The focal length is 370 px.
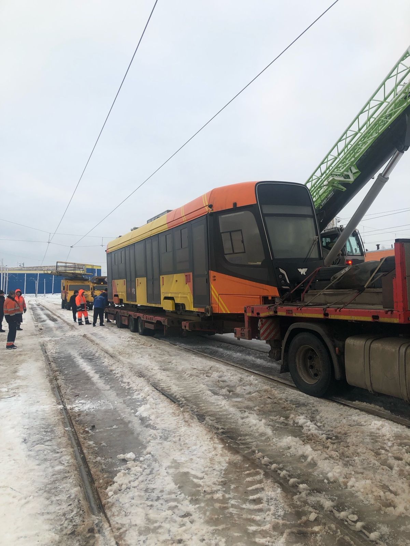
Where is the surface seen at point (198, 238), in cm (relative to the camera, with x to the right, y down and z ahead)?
(-16, -79, 848)

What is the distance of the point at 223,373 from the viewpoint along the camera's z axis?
6.93 meters

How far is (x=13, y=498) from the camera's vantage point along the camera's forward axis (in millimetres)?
3051

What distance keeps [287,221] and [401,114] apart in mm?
6383

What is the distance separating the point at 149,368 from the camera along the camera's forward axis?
7.65m

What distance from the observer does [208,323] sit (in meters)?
8.59

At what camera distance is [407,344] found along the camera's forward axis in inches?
166

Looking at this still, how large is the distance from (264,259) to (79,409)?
3.98m

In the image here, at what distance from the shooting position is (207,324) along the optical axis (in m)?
8.65

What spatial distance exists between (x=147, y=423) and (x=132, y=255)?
944 cm

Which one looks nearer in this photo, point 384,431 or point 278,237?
point 384,431

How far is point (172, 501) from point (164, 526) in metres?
0.30

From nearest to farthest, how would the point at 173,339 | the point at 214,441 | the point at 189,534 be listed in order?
the point at 189,534
the point at 214,441
the point at 173,339

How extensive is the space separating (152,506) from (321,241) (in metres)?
6.06

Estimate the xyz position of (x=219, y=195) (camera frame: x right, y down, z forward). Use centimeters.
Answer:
(31, -161, 778)

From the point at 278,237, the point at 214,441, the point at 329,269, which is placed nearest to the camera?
the point at 214,441

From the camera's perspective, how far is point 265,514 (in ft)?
9.18

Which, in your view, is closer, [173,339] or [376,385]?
[376,385]

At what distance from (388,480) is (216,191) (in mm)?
6010

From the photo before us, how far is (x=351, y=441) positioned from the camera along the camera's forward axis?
3916 millimetres

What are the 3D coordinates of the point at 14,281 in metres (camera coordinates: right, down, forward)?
(-39.08, 1.75, 76.56)

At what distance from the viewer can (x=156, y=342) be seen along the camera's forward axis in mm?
11242

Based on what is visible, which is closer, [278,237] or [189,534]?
[189,534]
